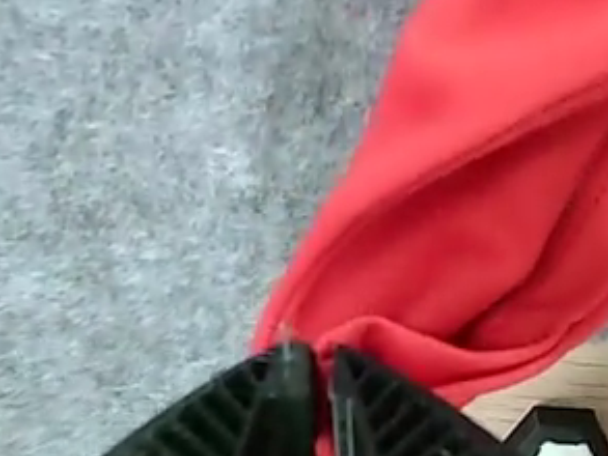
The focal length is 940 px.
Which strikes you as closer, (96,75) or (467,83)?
(467,83)

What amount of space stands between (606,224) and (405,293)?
3.5 centimetres

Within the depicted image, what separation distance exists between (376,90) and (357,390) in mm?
68

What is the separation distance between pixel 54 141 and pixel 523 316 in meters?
0.092

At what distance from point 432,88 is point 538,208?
28mm

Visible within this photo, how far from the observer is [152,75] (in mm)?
172

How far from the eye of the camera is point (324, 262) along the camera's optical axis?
0.143 metres

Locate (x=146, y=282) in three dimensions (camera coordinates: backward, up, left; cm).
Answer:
(-18.9, -1.1, 3.1)

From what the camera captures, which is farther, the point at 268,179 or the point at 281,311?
the point at 268,179

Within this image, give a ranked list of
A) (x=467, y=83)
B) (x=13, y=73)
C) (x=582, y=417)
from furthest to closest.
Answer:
(x=582, y=417), (x=13, y=73), (x=467, y=83)

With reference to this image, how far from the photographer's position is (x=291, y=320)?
0.147 meters

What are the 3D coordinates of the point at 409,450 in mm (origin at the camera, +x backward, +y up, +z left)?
(-106, -25, -12)

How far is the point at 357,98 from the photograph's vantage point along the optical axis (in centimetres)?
17.0

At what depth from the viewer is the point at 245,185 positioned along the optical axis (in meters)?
0.179

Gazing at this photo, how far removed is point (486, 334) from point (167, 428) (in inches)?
2.63

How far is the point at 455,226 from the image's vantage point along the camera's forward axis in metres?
0.144

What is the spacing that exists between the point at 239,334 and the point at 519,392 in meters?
0.060

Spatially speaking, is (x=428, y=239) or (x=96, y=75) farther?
(x=96, y=75)

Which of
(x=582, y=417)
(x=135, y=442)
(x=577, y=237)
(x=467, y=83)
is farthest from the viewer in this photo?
(x=582, y=417)

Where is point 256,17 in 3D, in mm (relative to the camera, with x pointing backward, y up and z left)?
(-165, 37, 8)

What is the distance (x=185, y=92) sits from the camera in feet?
0.565

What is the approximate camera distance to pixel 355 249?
0.144 m

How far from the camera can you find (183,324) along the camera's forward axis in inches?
7.58
